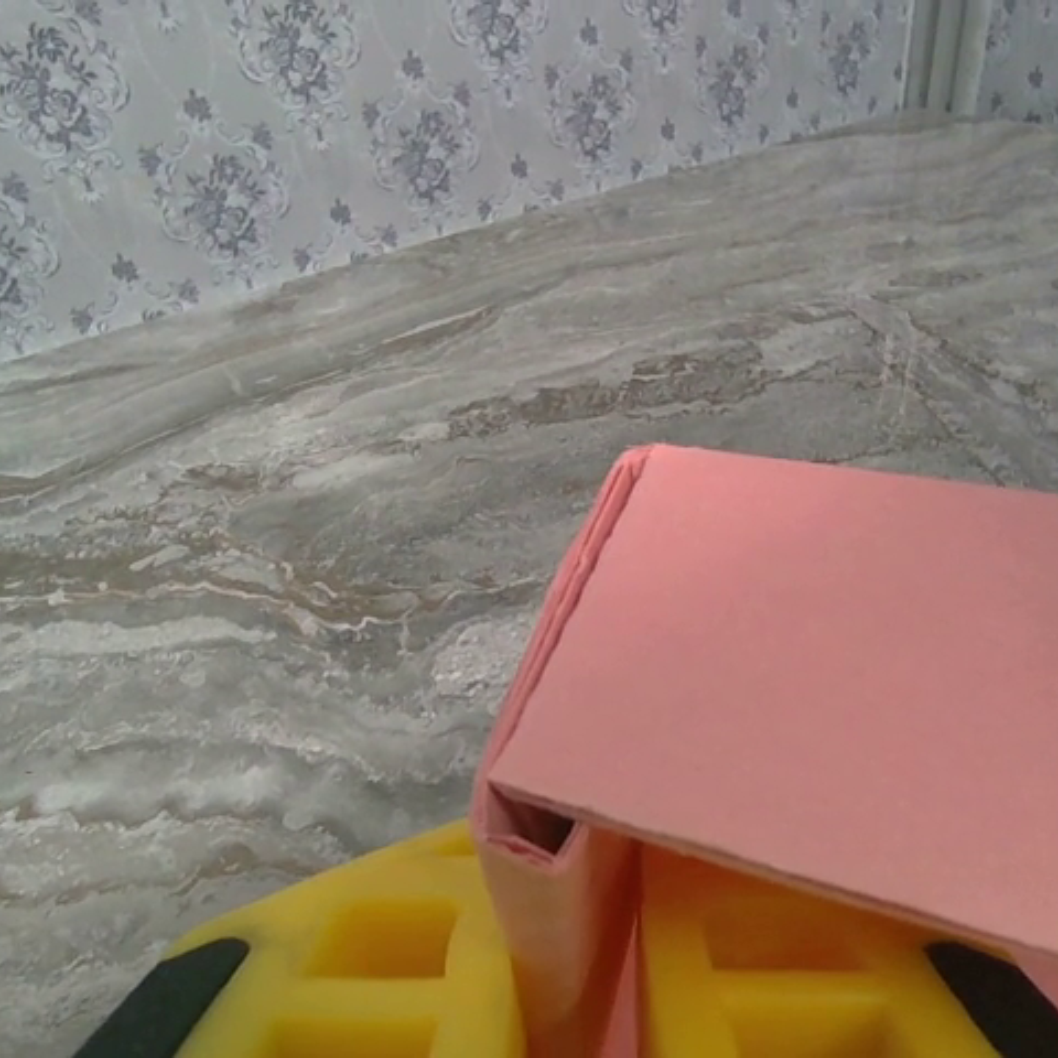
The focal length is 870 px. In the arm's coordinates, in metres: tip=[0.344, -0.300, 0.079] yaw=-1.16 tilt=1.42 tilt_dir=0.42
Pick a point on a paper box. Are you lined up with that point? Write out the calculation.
Paper box: pixel (915, 684)
Going straight down, the gripper lands at: (585, 855)
Offset right in the picture ≈ 0.025 m
Offset up in the picture ≈ -0.013 m, after correcting for the viewing angle (in raw pixels, the point is above the landing spot)
Picture right, in the arm's axes = (cos(yaw), sin(yaw)) = (cos(-1.16), sin(-1.16)) = (0.399, -0.917)
Picture up, in the arm's axes = (-sin(yaw), cos(yaw)) = (0.917, 0.399)
Move = offset right × picture right + offset up × picture up = 0.025 × (0.399, -0.917) + (-0.013) × (0.917, 0.399) = (-0.002, -0.028) m
New position = tip + move = (0.344, -0.300) + (-0.002, -0.028) = (0.342, -0.328) m
Length of the move = √((-0.002)² + (-0.028)²) = 0.028 m
Lined up (within 0.02 m)? 0.028 ≥ 0.02, so no
